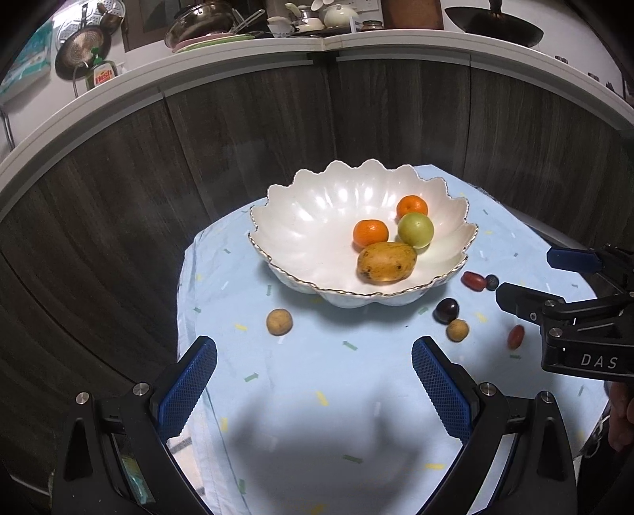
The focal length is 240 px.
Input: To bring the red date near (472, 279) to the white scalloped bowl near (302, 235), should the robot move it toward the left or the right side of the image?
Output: left
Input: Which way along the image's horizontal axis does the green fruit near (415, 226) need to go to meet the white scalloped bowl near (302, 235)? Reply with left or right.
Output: left
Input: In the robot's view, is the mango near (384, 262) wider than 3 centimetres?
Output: yes
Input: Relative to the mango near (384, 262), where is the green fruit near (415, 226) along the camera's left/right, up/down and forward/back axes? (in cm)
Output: right by 4.8 centimetres / up by 4.4 centimetres / forward by 2.3 centimetres
